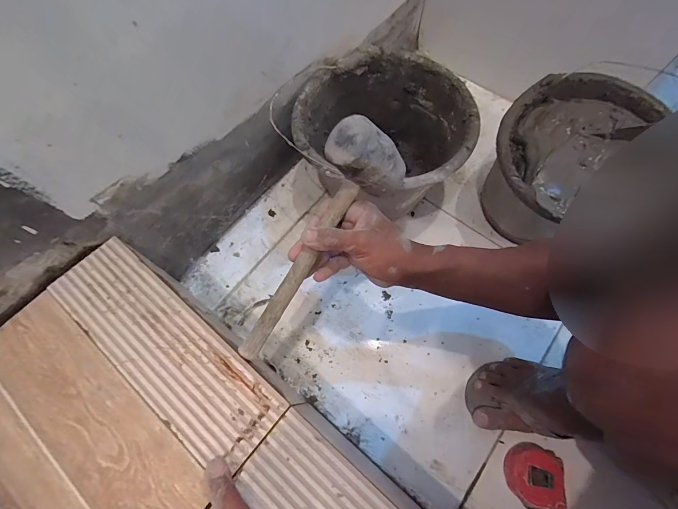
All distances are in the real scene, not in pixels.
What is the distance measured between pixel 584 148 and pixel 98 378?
704 mm

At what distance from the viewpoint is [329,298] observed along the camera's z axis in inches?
24.05

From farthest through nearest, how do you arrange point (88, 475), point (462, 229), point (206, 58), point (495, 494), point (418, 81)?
point (462, 229)
point (418, 81)
point (495, 494)
point (206, 58)
point (88, 475)

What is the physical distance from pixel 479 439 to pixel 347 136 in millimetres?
497

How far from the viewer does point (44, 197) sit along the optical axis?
1.172 ft

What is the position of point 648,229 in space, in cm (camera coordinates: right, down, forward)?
(40.5, -3.3, 43.5)

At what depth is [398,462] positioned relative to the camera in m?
0.51

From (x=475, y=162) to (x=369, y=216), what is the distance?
18.36 inches

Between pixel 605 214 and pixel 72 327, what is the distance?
69.4 cm

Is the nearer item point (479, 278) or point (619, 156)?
point (479, 278)

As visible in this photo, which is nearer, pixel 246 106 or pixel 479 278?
pixel 479 278

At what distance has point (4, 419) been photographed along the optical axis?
36.6 cm

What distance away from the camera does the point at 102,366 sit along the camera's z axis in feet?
1.26

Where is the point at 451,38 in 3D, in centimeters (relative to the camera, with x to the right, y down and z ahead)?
(28.6, -54.7, 84.2)

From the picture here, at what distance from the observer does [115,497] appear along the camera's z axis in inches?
13.21

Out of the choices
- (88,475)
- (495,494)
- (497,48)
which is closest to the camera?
(88,475)

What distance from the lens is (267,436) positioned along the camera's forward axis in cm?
35.5

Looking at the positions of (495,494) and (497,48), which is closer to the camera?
(495,494)

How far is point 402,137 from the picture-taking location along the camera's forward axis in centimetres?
68.7

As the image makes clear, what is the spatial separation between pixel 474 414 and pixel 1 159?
0.65 meters

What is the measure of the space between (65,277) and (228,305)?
0.24m

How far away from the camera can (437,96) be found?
1.923ft

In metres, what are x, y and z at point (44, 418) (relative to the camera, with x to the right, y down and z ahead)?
(-0.324, 0.180, 0.365)
